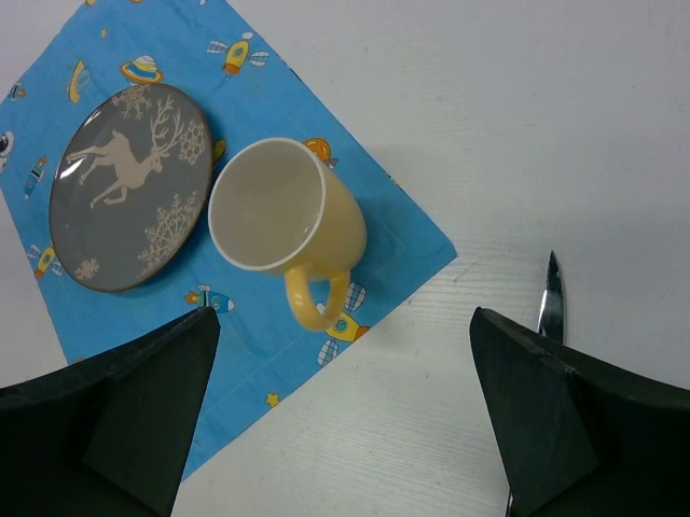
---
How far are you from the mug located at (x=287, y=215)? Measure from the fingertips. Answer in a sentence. The mug located at (x=287, y=215) is located 159 mm from the end effector's fingertips.
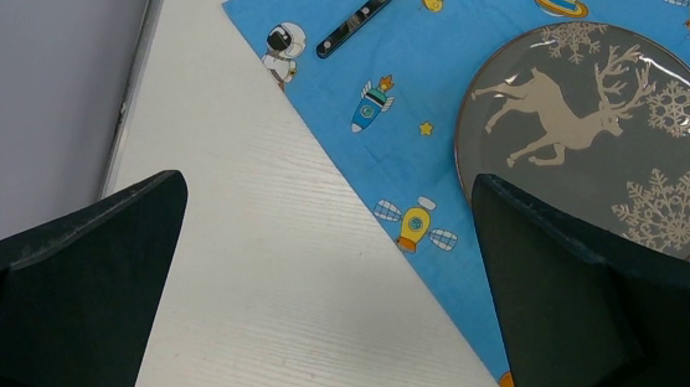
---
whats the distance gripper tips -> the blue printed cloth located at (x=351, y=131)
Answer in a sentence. The blue printed cloth located at (x=351, y=131) lies roughly 266 mm from the fingertips.
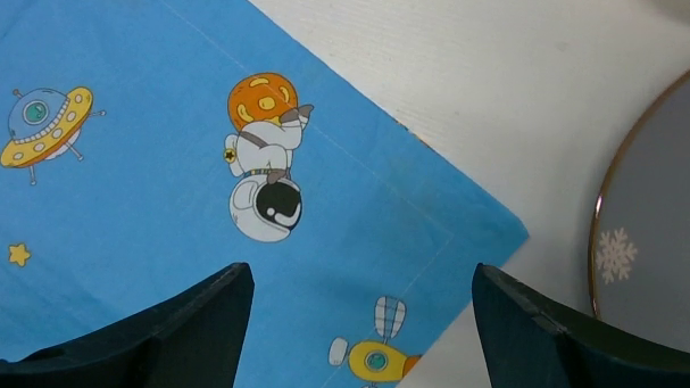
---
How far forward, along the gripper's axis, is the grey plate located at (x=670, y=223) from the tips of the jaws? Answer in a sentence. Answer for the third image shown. Measured along the approach axis, the fingertips are short of the grey plate located at (x=670, y=223) by 49 mm.
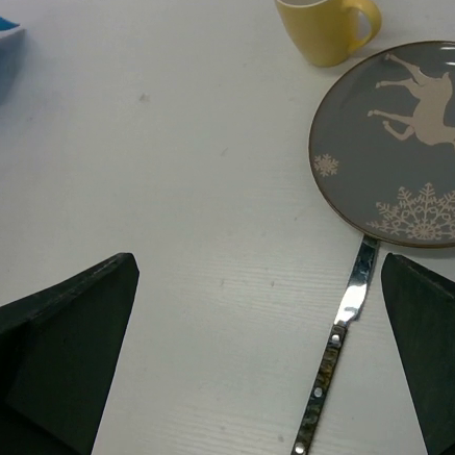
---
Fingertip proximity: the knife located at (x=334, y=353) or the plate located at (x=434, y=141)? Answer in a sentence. If you compare the knife located at (x=334, y=353) and the plate located at (x=434, y=141), the one nearest the gripper jaws is the knife.
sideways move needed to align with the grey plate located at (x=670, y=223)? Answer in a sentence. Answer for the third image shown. To be in line with the grey plate located at (x=670, y=223), the fingertips should slide 144 mm right.
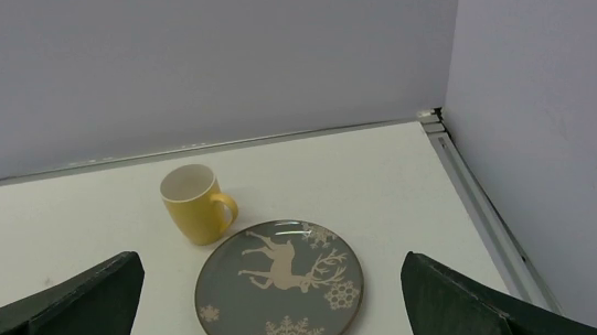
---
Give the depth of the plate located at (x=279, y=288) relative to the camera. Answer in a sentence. From the lens, the plate located at (x=279, y=288) is about 553 mm away.
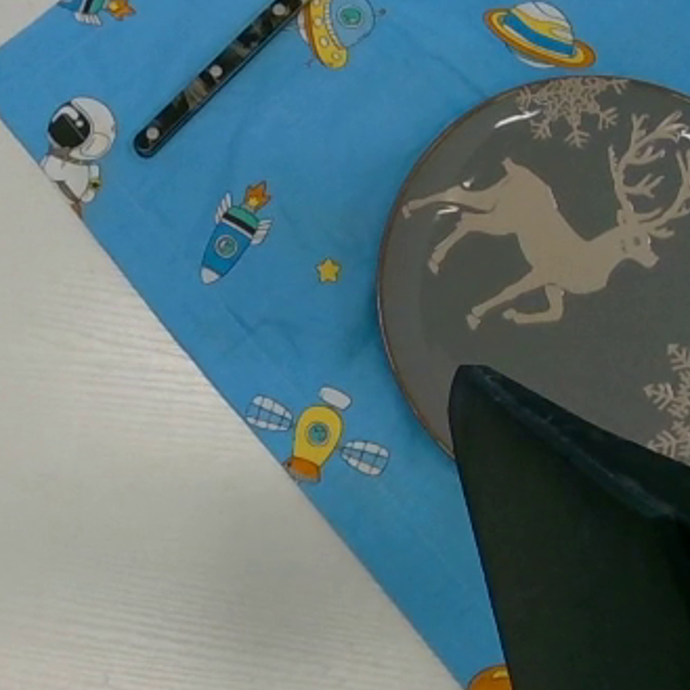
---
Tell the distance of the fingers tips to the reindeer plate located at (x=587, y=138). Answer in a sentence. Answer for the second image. The separation between the fingertips and the reindeer plate located at (x=587, y=138) measures 317 mm.
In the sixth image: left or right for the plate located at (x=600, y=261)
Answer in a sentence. Relative to my fingers, the plate located at (x=600, y=261) is on my right.
